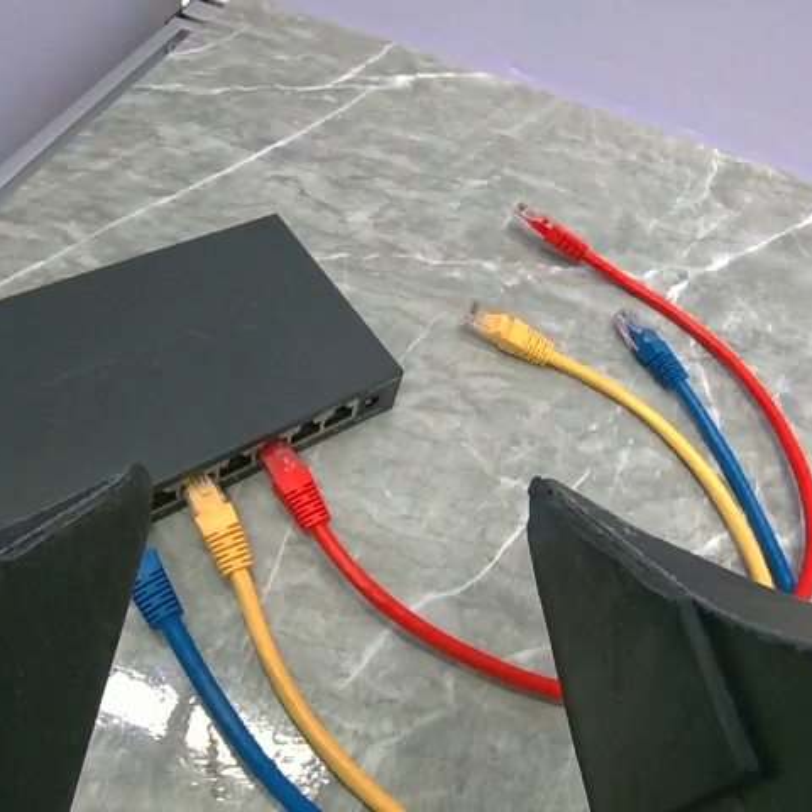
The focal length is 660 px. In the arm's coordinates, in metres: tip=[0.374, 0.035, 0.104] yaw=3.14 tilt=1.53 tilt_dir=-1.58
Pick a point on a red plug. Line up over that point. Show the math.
Red plug: at (295, 489)
Going straight down, the gripper lands at: (301, 624)
Offset right in the picture ≈ -0.006 m
Offset up in the picture ≈ 0.041 m
Picture right, in the arm's axes = (cos(yaw), sin(yaw)) = (cos(3.14), sin(3.14)) = (-1.000, 0.002)
Picture up, in the arm's axes = (-sin(yaw), cos(yaw)) = (-0.002, -1.000)
Move = offset right · picture right + offset up · picture up = -0.006 · (-1.000, 0.002) + 0.041 · (-0.002, -1.000) = (0.006, -0.041) m
New position = tip + move = (0.374, 0.035) + (0.006, -0.041) = (0.380, -0.006) m
Distance to move = √(0.006² + (-0.041)²) = 0.041 m
Lined up before moving (within 0.02 m)? 0.041 ≥ 0.02, so no
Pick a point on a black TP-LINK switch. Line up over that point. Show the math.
Black TP-LINK switch: at (186, 354)
Going straight down, the gripper lands at: (301, 624)
Offset right in the picture ≈ -0.051 m
Offset up in the picture ≈ 0.087 m
Picture right, in the arm's axes = (cos(yaw), sin(yaw)) = (cos(3.14), sin(3.14)) = (-1.000, 0.002)
Picture up, in the arm's axes = (-sin(yaw), cos(yaw)) = (-0.002, -1.000)
Move = offset right · picture right + offset up · picture up = -0.051 · (-1.000, 0.002) + 0.087 · (-0.002, -1.000) = (0.051, -0.087) m
New position = tip + move = (0.374, 0.035) + (0.051, -0.087) = (0.425, -0.052) m
Distance to move = √(0.051² + (-0.087)²) = 0.101 m
Lined up before moving (within 0.02 m)? 0.101 ≥ 0.02, so no
